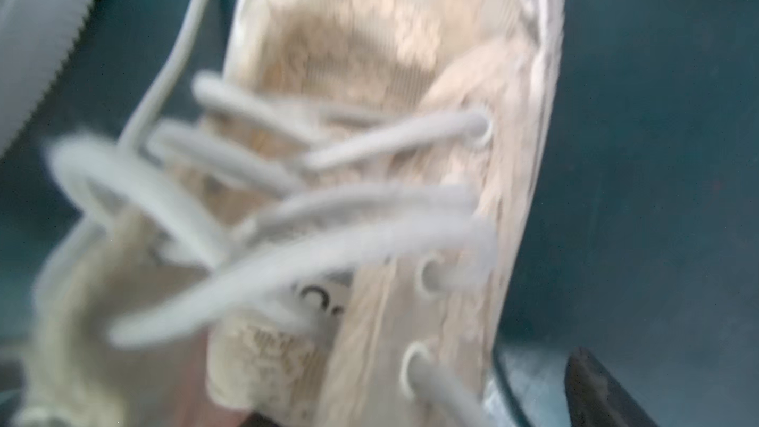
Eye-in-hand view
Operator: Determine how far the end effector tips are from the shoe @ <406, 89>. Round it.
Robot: 3 inches
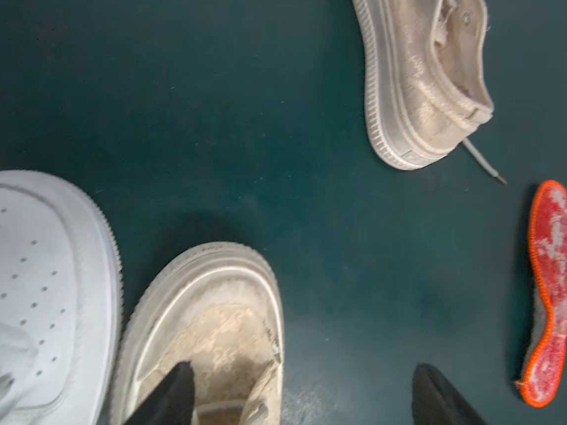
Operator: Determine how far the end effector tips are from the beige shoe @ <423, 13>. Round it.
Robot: 10 inches
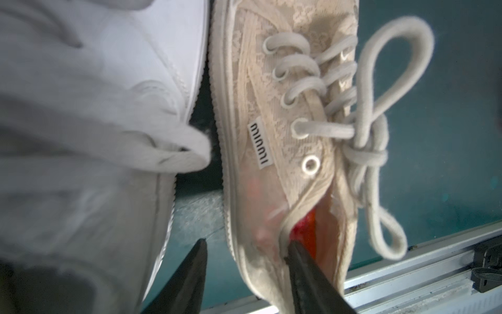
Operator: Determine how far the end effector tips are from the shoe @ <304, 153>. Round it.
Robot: 2 inches
